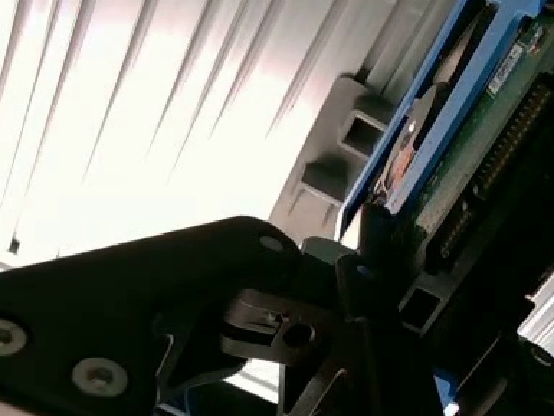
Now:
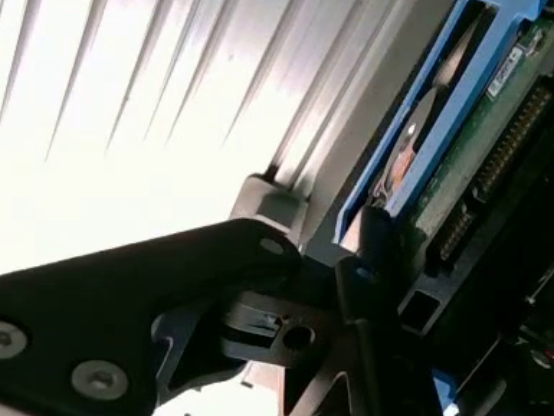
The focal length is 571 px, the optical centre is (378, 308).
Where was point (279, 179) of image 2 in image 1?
[372, 80]
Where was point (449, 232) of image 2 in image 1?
moved
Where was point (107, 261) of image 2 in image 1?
on the gripper
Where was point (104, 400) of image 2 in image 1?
on the gripper
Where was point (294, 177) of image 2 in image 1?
[387, 79]
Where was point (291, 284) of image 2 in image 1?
on the gripper
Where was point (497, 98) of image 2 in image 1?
moved
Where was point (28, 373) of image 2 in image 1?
on the gripper
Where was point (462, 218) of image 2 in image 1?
moved
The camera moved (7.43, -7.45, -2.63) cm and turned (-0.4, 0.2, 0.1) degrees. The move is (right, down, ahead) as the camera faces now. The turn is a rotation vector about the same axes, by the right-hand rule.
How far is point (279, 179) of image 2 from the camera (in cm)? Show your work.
In image 1: (372, 80)
Lens distortion: small
Corrected for the turn = (372, 80) rotated by (0.4, -0.2, -0.1) degrees = (370, 75)
Shift in y = 75 - 179 = -104 px
Pixels from centre = 75 - 308 = -233 px
Depth = (focal length * move down - pixels from centre * move ahead) / shift = (571 * (-7.45) - (-233) * (-2.63)) / (-104) = (-4253.95 - 612.79) / (-104) = -4866.74 / (-104) = 46.8 cm
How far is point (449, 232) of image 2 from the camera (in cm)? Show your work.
In image 1: it moved, so can't triangulate
Depth: about 12.3 cm
